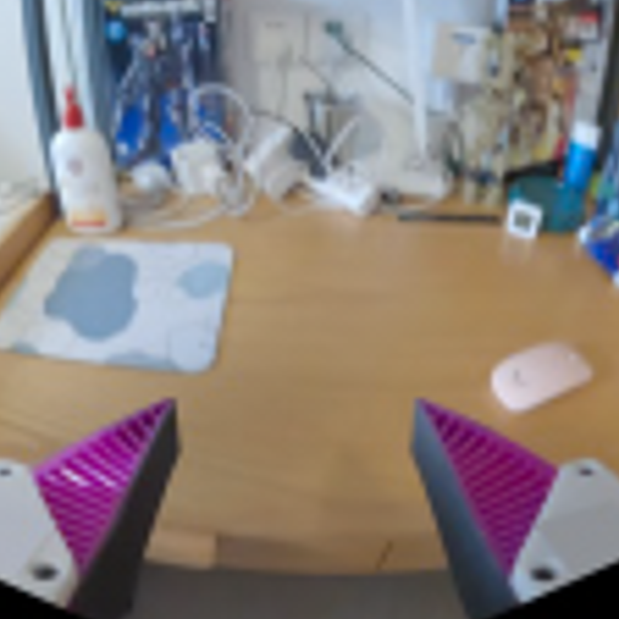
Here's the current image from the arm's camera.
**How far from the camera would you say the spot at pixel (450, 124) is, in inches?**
28.4in

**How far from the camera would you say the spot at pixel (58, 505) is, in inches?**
3.6in

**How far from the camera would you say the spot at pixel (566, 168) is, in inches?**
27.4in

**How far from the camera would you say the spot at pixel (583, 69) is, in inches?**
23.8in

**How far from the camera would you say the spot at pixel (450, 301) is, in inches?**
21.0in

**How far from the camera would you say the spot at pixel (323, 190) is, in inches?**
26.8in

